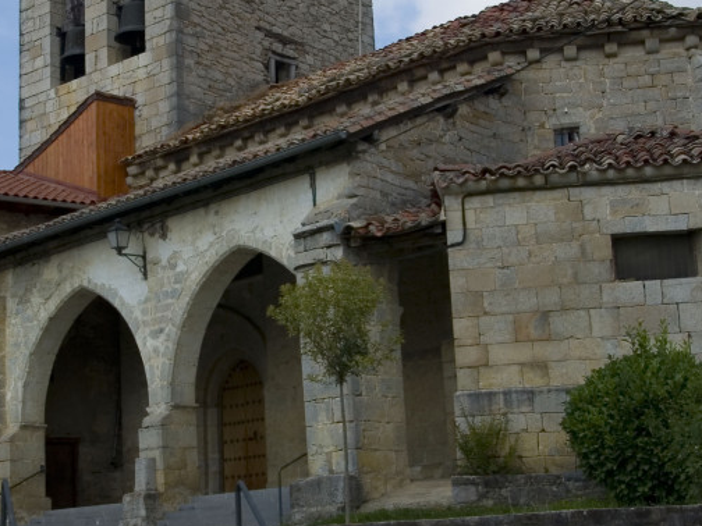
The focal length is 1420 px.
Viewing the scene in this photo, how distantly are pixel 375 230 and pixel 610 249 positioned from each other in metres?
2.40

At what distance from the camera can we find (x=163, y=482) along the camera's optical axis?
54.9 ft

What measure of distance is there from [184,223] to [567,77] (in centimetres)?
506

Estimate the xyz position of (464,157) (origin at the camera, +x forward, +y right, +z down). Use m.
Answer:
(16.71, 1.33, -1.23)

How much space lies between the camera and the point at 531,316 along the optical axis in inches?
545

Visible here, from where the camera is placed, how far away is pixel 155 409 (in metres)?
17.1

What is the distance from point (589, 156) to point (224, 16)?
12154mm

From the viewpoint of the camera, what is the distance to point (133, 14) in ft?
81.8

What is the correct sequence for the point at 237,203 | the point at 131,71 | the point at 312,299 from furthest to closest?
the point at 131,71, the point at 237,203, the point at 312,299

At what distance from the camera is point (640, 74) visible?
57.8 ft

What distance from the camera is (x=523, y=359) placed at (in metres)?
13.8

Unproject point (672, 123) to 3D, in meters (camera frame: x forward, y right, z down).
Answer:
(17.47, 3.91, -1.71)

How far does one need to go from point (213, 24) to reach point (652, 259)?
12716mm

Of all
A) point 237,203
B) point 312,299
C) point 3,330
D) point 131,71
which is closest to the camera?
point 312,299

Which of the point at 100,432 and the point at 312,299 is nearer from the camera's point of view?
the point at 312,299

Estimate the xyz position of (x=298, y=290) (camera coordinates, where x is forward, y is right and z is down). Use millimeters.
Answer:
(12799, -472, 245)

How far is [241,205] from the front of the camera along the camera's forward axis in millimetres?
16534

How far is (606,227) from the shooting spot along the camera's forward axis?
13924 millimetres

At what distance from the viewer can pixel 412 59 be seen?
17914mm

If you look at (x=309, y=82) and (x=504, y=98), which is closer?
(x=504, y=98)

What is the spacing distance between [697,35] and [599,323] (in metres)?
5.43

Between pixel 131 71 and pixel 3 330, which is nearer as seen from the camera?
pixel 3 330

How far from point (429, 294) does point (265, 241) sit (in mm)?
2104
